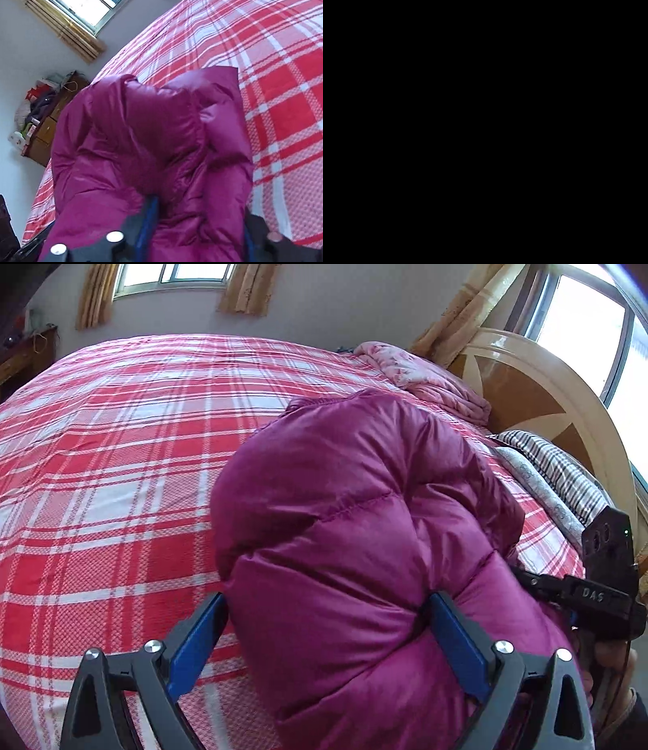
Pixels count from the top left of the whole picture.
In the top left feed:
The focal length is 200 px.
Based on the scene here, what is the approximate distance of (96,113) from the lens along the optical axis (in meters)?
0.145

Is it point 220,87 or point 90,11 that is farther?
point 90,11

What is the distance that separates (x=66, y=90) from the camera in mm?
2333

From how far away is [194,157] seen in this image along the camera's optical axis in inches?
4.63

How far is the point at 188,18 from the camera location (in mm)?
556

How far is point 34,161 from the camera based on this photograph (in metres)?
2.149

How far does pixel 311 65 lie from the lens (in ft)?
0.423

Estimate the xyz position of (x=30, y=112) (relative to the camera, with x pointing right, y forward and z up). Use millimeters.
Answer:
(-1634, 2049, 261)

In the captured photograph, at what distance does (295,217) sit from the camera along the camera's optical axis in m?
0.079

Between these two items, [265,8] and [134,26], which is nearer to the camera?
[265,8]

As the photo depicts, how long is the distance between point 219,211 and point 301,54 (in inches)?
6.48

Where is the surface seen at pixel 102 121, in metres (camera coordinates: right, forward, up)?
(-0.044, 0.143, 0.007)

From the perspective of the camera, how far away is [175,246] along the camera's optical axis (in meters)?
0.097

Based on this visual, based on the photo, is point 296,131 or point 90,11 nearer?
point 296,131

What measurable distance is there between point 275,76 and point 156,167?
13.2 cm

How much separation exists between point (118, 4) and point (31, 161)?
2.122 m
